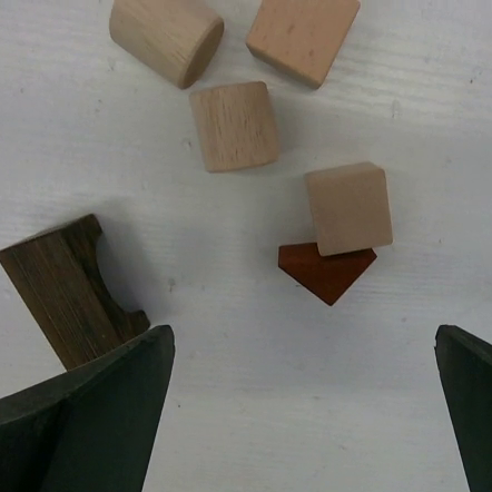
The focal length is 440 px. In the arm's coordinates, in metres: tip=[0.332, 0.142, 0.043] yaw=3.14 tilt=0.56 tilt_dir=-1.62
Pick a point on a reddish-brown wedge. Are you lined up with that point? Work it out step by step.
Reddish-brown wedge: pixel (327, 271)
Going straight down, the gripper lands at: (306, 296)
Offset right in the picture ≈ 0.008 m
Offset up in the picture ≈ 0.011 m
Picture right, in the arm's axes = (cos(yaw), sin(yaw)) = (cos(3.14), sin(3.14)) = (-1.000, 0.002)
Picture up, in the arm's axes = (-sin(yaw), cos(yaw)) = (-0.002, -1.000)
Move = offset right * picture right + offset up * picture up = 0.008 * (-1.000, 0.002) + 0.011 * (-0.002, -1.000) = (-0.008, -0.011) m
Target = tip + move = (0.332, 0.142) + (-0.008, -0.011) = (0.324, 0.131) m
Distance to move = sqrt((-0.008)^2 + (-0.011)^2) = 0.014 m
Lined up (within 0.02 m)? 0.014 < 0.02, so yes
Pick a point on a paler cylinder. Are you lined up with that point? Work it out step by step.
Paler cylinder: pixel (234, 125)
Going straight down, the gripper lands at: (306, 296)
Offset right in the picture ≈ -0.025 m
Offset up in the picture ≈ 0.065 m
Picture right, in the arm's axes = (cos(yaw), sin(yaw)) = (cos(3.14), sin(3.14)) = (-1.000, 0.002)
Picture up, in the arm's axes = (-sin(yaw), cos(yaw)) = (-0.002, -1.000)
Move = offset right * picture right + offset up * picture up = -0.025 * (-1.000, 0.002) + 0.065 * (-0.002, -1.000) = (0.025, -0.065) m
Target = tip + move = (0.332, 0.142) + (0.025, -0.065) = (0.357, 0.077) m
Distance to move = sqrt(0.025^2 + (-0.065)^2) = 0.070 m
Lined up (within 0.02 m)? 0.070 >= 0.02, so no
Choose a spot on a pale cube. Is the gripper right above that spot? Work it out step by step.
Pale cube: pixel (347, 207)
Going straight down, the gripper lands at: (306, 296)
Offset right in the picture ≈ 0.016 m
Offset up in the picture ≈ 0.036 m
Picture right, in the arm's axes = (cos(yaw), sin(yaw)) = (cos(3.14), sin(3.14)) = (-1.000, 0.002)
Picture up, in the arm's axes = (-sin(yaw), cos(yaw)) = (-0.002, -1.000)
Move = offset right * picture right + offset up * picture up = 0.016 * (-1.000, 0.002) + 0.036 * (-0.002, -1.000) = (-0.016, -0.036) m
Target = tip + move = (0.332, 0.142) + (-0.016, -0.036) = (0.316, 0.106) m
Distance to move = sqrt((-0.016)^2 + (-0.036)^2) = 0.039 m
Lined up (within 0.02 m)? 0.039 >= 0.02, so no
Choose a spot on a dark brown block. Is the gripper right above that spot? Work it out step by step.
Dark brown block: pixel (67, 289)
Going straight down, the gripper lands at: (306, 296)
Offset right in the picture ≈ -0.093 m
Offset up in the picture ≈ 0.005 m
Picture right, in the arm's axes = (cos(yaw), sin(yaw)) = (cos(3.14), sin(3.14)) = (-1.000, 0.002)
Picture up, in the arm's axes = (-sin(yaw), cos(yaw)) = (-0.002, -1.000)
Move = offset right * picture right + offset up * picture up = -0.093 * (-1.000, 0.002) + 0.005 * (-0.002, -1.000) = (0.093, -0.005) m
Target = tip + move = (0.332, 0.142) + (0.093, -0.005) = (0.425, 0.137) m
Distance to move = sqrt(0.093^2 + (-0.005)^2) = 0.093 m
Lined up (within 0.02 m)? 0.093 >= 0.02, so no
